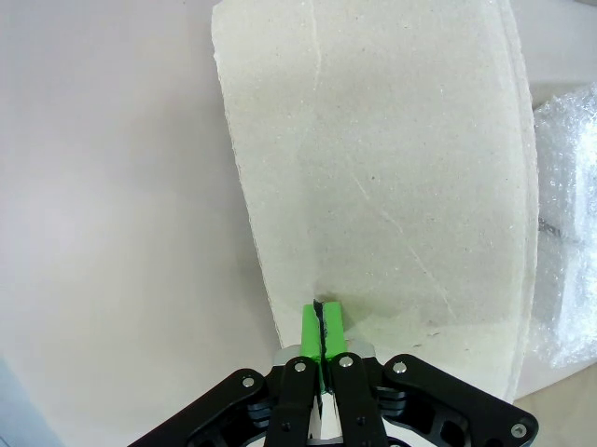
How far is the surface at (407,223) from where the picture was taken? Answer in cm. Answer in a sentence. The distance from the camera to the surface at (407,223) is 13.5 cm.
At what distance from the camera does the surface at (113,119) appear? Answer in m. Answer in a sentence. The depth of the surface at (113,119) is 0.194 m.
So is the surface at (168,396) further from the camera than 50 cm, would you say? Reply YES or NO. NO
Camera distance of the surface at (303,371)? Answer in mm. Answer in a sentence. The depth of the surface at (303,371) is 101 mm.
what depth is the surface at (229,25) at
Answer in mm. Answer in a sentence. The camera sees the surface at (229,25) at a depth of 126 mm.
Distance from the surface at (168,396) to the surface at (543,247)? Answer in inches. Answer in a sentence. The surface at (543,247) and the surface at (168,396) are 13.0 in apart.
